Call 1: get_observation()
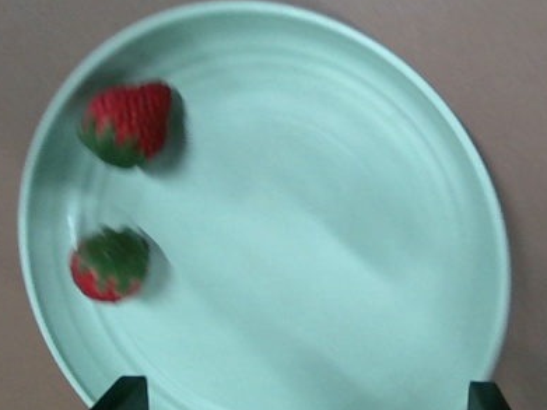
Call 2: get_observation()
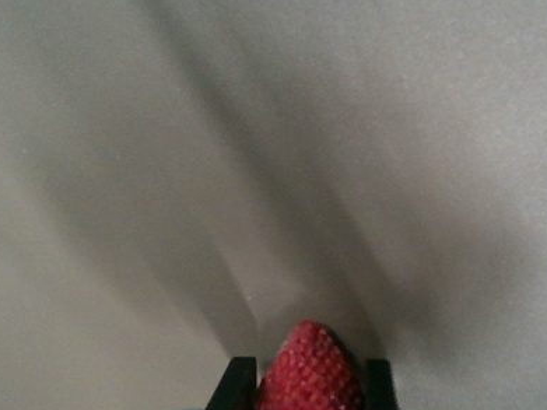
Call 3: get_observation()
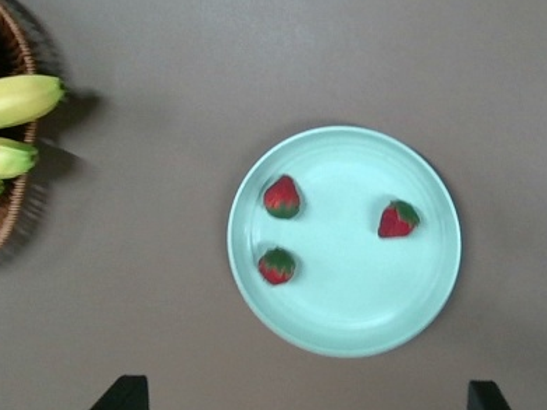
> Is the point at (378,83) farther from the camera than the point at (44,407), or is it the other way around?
The point at (44,407)
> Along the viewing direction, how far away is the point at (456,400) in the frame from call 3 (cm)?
47.7 centimetres
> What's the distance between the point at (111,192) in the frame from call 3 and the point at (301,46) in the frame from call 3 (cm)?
22.3 centimetres
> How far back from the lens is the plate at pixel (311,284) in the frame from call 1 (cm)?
22.8 centimetres
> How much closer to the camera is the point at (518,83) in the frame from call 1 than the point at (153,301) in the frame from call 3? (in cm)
34.8 centimetres
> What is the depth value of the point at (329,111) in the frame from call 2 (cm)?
13.9 centimetres
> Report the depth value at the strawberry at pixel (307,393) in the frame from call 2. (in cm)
14.0 centimetres
